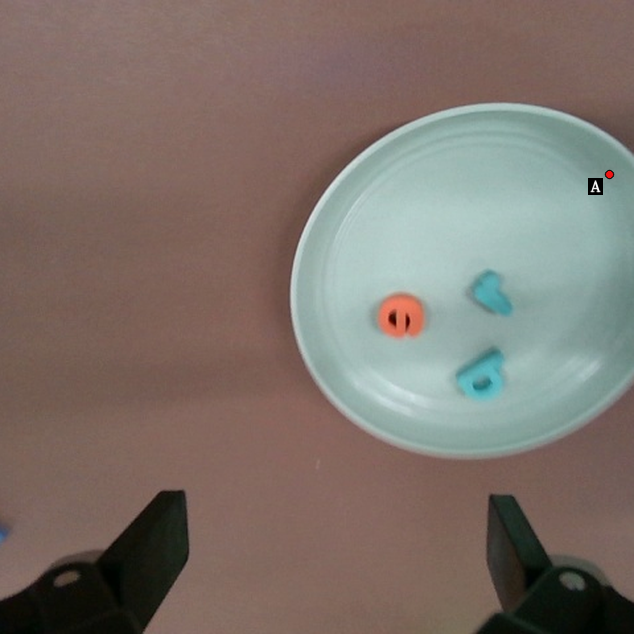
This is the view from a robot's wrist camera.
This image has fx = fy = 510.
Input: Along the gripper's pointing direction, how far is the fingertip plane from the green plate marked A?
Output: About 9.2 centimeters.
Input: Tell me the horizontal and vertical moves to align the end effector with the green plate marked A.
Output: Right: 12.3 centimeters, up: 11.9 centimeters.
